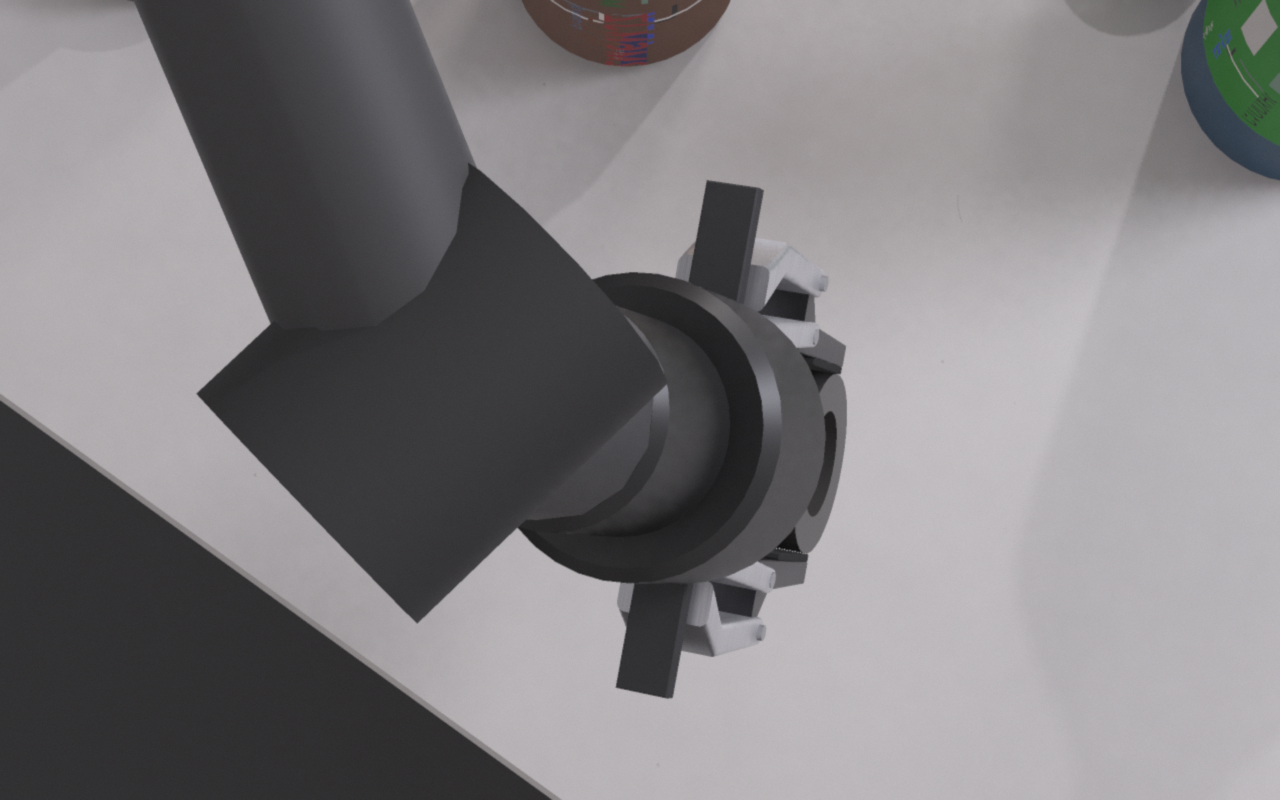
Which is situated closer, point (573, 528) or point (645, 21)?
point (573, 528)

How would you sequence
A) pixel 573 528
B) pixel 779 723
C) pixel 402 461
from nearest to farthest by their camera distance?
1. pixel 402 461
2. pixel 573 528
3. pixel 779 723

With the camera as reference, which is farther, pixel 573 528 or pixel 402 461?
pixel 573 528

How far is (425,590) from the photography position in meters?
0.503

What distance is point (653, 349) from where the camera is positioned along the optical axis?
1.913 feet

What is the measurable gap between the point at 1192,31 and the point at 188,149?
14.51 inches

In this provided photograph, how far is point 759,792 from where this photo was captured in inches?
37.27

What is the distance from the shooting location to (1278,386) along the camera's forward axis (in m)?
0.969

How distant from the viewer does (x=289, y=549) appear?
959mm

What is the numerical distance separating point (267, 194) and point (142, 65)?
0.517m

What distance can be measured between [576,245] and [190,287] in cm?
14.1

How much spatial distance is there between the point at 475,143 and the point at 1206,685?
32.8cm

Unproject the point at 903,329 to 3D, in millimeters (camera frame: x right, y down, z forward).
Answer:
(96, -26, 972)

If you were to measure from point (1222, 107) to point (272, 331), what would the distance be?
532mm

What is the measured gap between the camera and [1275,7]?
85.6 cm

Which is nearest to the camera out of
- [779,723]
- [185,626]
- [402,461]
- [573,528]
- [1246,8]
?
[402,461]

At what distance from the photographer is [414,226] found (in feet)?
1.613

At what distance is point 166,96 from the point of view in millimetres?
984

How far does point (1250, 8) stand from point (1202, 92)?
0.085 metres

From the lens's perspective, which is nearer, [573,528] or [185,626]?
[573,528]

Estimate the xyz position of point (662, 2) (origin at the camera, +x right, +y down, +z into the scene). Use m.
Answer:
(0.008, -0.135, 0.909)

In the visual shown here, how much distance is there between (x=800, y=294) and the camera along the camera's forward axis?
744 mm

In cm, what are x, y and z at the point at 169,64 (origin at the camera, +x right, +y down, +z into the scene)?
(-8.7, -6.2, 49.4)
